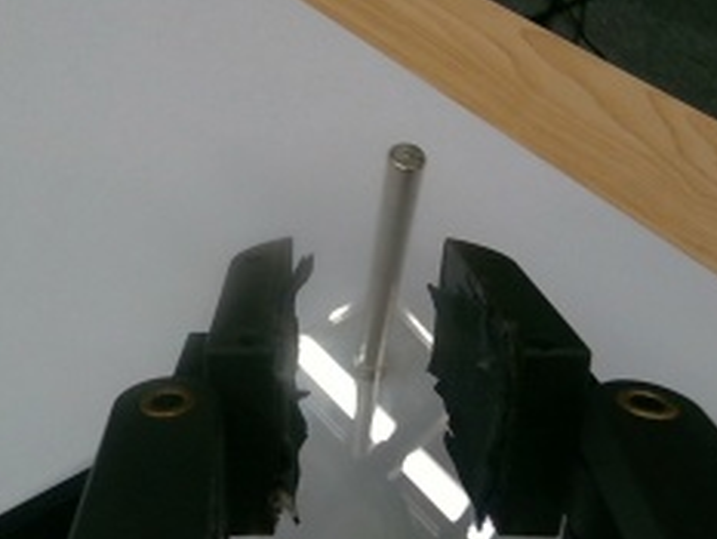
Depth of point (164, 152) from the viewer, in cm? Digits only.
20.0

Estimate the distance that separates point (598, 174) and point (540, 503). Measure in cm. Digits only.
17.6

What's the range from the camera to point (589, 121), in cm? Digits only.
24.9

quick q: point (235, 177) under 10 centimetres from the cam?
No

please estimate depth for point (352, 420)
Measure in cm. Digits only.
15.4

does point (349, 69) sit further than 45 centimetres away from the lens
No

